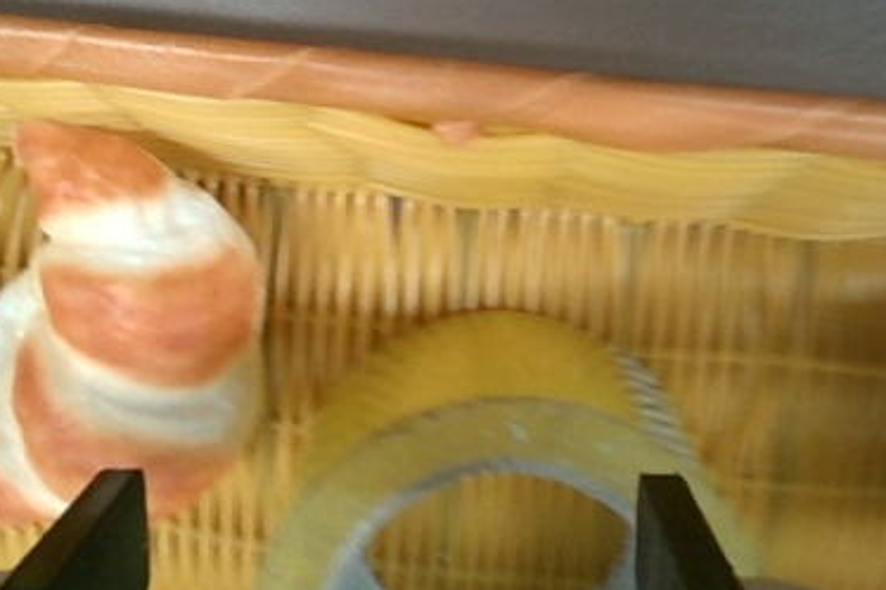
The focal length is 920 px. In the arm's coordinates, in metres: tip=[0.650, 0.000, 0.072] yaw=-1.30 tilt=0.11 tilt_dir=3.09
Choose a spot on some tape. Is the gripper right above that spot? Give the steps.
Tape: pixel (465, 403)
Where the gripper would land: (402, 466)
Gap right in the image ≈ 0.013 m
Gap up in the image ≈ 0.014 m
Image right, in the arm's axes = (cos(yaw), sin(yaw)) = (cos(-1.30), sin(-1.30)) = (0.267, -0.964)
Image up, in the arm's axes = (-sin(yaw), cos(yaw)) = (0.964, 0.267)
Move = gap right × image right + gap up × image up = 0.013 × (0.267, -0.964) + 0.014 × (0.964, 0.267) = (0.017, -0.009) m
Target = tip + move = (0.650, 0.000) + (0.017, -0.009) = (0.667, -0.009) m
Length of the move = √(0.017² + (-0.009)²) = 0.019 m
Lined up (within 0.02 m)? 0.019 < 0.02, so yes
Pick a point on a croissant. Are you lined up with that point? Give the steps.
Croissant: pixel (74, 347)
Where the gripper would land: (402, 466)
Gap right in the image ≈ -0.067 m
Gap up in the image ≈ 0.026 m
Image right, in the arm's axes = (cos(yaw), sin(yaw)) = (cos(-1.30), sin(-1.30)) = (0.267, -0.964)
Image up, in the arm's axes = (-sin(yaw), cos(yaw)) = (0.964, 0.267)
Move = gap right × image right + gap up × image up = -0.067 × (0.267, -0.964) + 0.026 × (0.964, 0.267) = (0.007, 0.072) m
Target = tip + move = (0.650, 0.000) + (0.007, 0.072) = (0.657, 0.072) m
Length of the move = √(0.007² + 0.072²) = 0.072 m
Lined up (within 0.02 m)? 0.072 ≥ 0.02, so no
